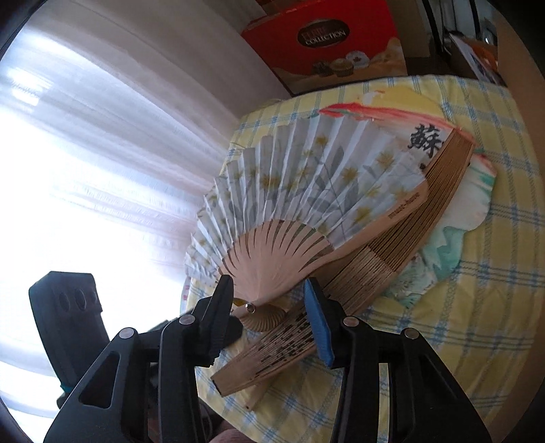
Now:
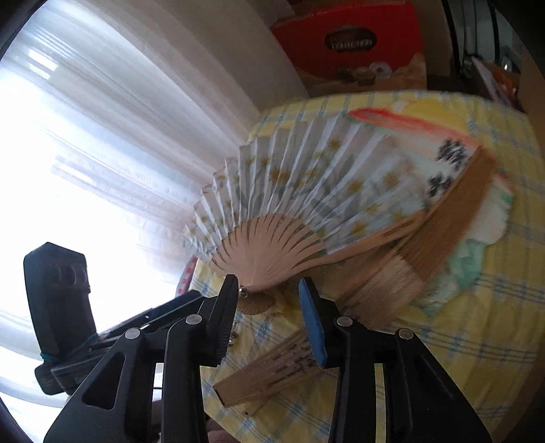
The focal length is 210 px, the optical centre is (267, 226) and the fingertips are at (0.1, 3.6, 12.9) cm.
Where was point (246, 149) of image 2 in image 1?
[233, 164]
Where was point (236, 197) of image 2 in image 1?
[230, 212]
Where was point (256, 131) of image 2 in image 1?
[236, 138]
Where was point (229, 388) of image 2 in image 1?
[223, 378]
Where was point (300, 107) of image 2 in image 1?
[274, 111]
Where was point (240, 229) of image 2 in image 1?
[238, 243]
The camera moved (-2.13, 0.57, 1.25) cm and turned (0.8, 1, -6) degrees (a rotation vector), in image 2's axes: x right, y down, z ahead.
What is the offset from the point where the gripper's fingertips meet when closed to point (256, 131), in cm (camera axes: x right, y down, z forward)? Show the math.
Match in image 1: (236, 138)
Lens distortion: too large to triangulate
Estimated depth ≈ 27.4 cm
Right of the camera ≈ -1.5 cm
Down from the camera ≈ -13.4 cm
From the fingertips = (right, down, depth) - fingertips = (-1.5, -13.4, 27.4) - (0.1, 3.6, 12.9) = (-1.6, -17.0, 14.5) cm
Between the fingers? no
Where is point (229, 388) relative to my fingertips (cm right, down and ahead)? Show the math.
Match in image 1: (223, 378)
Lens distortion: too large to triangulate
Estimated depth ≈ 12.8 cm
Right of the camera ≈ -3.0 cm
Down from the camera ≈ 12.8 cm
From the fingertips = (right, down, depth) - fingertips = (-3.0, 12.8, 12.8) - (0.1, 3.6, 12.9) = (-3.1, 9.2, -0.1) cm
Between the fingers? no
